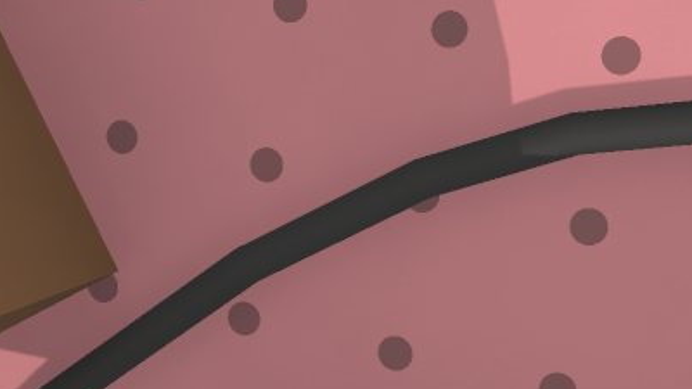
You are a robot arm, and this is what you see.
> How far away does the spot at (419, 95) sit from the point where this was shot? In millimetres, please. Roughly is fine.
about 136 mm
> distance camera the spot at (135, 251)
In millimetres, please. Roughly is fine.
about 154 mm
> Can you tell if the spot at (130, 166) is more than 72 mm away from the camera?
yes
> What is the distance between the camera and the spot at (149, 173)? In millimetres, please. Roughly is fine.
about 151 mm
> Any idea how far the spot at (149, 173) is from the spot at (130, 166)? In millimetres, please. Roughly is fine.
about 4 mm
> Give the depth of the spot at (52, 149) relative to the camera. In millimetres, please. Roughly is fine.
about 153 mm
> Say how far the spot at (419, 95) is from the spot at (52, 149). In millimetres, please. Roughly is fine.
about 68 mm
